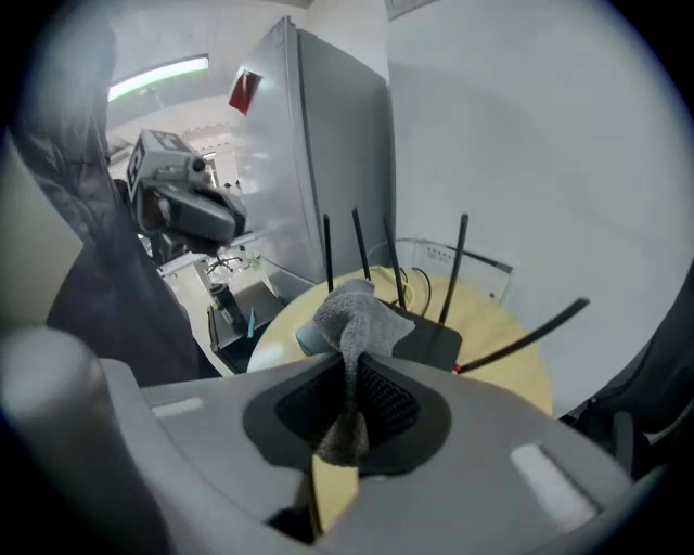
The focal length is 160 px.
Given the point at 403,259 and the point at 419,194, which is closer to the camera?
the point at 419,194

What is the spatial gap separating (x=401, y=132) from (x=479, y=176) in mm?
278

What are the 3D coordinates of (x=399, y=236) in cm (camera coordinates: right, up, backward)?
(19.1, 14.3, -60.2)

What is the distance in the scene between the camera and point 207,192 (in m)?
0.146

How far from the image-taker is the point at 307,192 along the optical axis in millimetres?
414

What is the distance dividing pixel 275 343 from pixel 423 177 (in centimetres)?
59.7

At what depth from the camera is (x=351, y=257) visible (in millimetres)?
662

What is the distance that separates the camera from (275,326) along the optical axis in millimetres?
351

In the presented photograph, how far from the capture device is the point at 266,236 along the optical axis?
0.679 metres

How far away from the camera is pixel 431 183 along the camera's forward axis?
0.427 meters

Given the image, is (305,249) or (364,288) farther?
(305,249)

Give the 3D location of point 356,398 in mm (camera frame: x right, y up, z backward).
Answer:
(5, -86, -97)

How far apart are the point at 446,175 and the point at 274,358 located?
617mm

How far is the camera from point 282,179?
424 mm

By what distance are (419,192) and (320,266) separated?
1.315 feet

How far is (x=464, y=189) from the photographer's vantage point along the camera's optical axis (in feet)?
1.183

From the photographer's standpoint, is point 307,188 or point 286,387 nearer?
point 286,387

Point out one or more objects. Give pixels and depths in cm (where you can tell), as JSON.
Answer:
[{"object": "black router", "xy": [433, 337], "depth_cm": 24.5}, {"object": "grey cloth", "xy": [351, 314], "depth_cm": 11.0}, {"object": "round wooden table", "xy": [510, 335]}]
